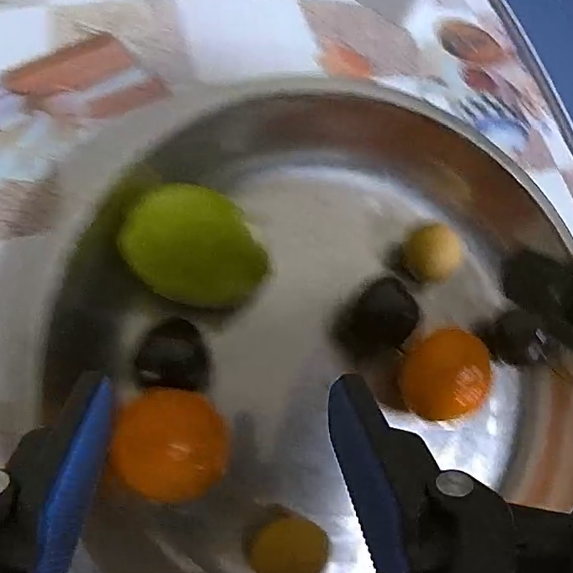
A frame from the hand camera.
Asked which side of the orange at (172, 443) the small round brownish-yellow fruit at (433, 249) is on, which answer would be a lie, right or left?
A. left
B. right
A
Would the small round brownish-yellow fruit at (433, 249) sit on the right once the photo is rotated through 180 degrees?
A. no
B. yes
A
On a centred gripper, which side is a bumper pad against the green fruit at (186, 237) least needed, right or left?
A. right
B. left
A
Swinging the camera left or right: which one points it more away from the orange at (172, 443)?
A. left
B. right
B
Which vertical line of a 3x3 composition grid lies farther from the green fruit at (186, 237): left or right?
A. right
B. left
A
